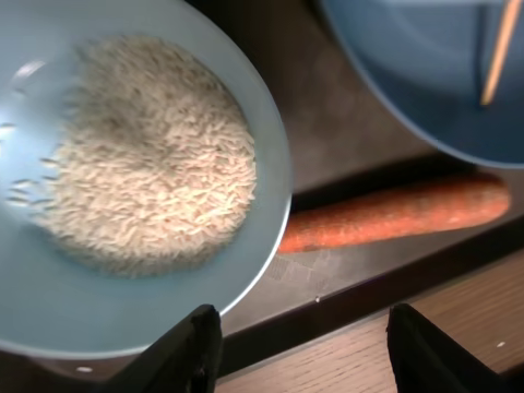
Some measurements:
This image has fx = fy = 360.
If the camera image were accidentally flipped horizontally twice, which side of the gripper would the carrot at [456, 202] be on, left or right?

Right

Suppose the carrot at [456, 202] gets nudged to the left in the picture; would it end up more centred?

Yes

